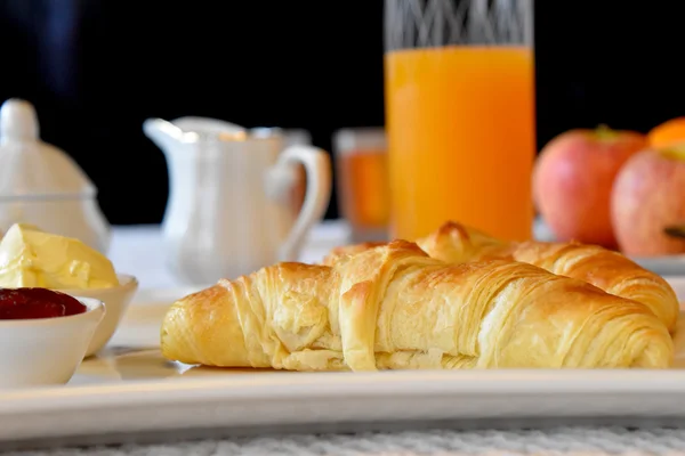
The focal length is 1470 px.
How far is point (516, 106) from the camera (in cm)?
76.9
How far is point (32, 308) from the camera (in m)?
0.502
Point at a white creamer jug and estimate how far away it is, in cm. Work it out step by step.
Location: (234, 197)
Edge pixels: (145, 133), (319, 220)
Size in the image = √((319 - 145)² + (220 - 133)²) = 195 px
Real size ≈ 9.5 cm
Distance = focal length · real size / size in the image = 1470 · 9.5 / 195 = 71.6 cm
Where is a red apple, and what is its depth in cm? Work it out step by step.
Location: (582, 181)
Edge pixels: (561, 239), (603, 127)
Size in the image = √((603 - 561)² + (239 - 127)²) = 120 px
Real size ≈ 7.2 cm
Distance = focal length · real size / size in the image = 1470 · 7.2 / 120 = 88.2 cm
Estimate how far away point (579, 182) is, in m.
0.878
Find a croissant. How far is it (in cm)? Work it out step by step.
Location: (411, 319)
Edge pixels: (168, 316), (665, 326)
Size in the image = √((665 - 168)² + (326 - 316)²) = 497 px
Real size ≈ 17.4 cm
Distance = focal length · real size / size in the image = 1470 · 17.4 / 497 = 51.5 cm
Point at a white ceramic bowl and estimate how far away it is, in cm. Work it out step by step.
Location: (112, 306)
Edge pixels: (87, 356), (123, 274)
Size in the image = √((123 - 87)² + (356 - 274)²) = 90 px
Real size ≈ 3.4 cm
Distance = focal length · real size / size in the image = 1470 · 3.4 / 90 = 55.5 cm
